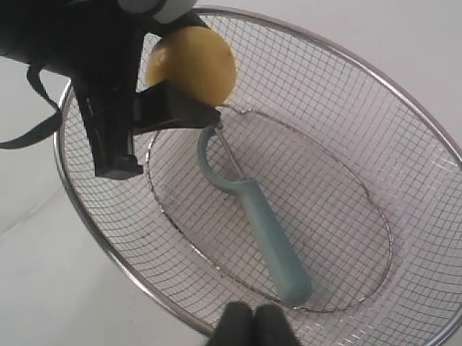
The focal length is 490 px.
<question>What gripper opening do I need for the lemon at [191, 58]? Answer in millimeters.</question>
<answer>48mm.</answer>
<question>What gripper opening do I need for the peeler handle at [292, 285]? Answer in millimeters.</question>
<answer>22mm.</answer>
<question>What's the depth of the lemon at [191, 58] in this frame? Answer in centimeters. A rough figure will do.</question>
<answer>26cm.</answer>
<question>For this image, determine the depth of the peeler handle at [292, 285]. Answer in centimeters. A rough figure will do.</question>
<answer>35cm.</answer>
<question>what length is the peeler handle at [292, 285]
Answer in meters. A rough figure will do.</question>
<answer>0.10m.</answer>
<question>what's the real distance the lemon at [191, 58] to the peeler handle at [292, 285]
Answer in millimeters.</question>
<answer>170mm.</answer>
